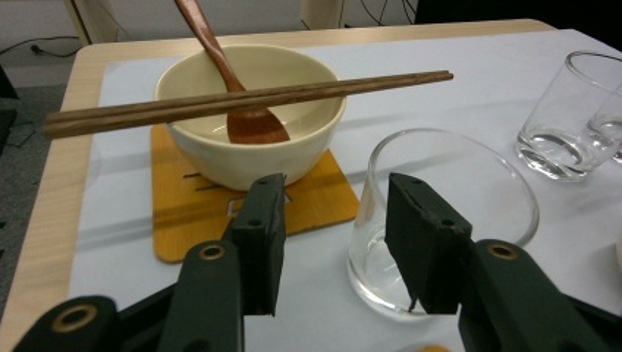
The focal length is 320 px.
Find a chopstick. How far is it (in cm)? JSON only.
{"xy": [68, 123], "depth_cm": 16.0}
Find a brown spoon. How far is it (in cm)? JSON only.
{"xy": [255, 128], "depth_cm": 22.8}
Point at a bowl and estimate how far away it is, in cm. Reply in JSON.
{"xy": [269, 66], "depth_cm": 25.2}
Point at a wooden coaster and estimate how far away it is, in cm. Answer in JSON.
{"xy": [197, 206], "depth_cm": 21.8}
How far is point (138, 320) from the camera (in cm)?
6.3
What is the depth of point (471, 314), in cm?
6.9
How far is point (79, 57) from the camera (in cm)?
38.3
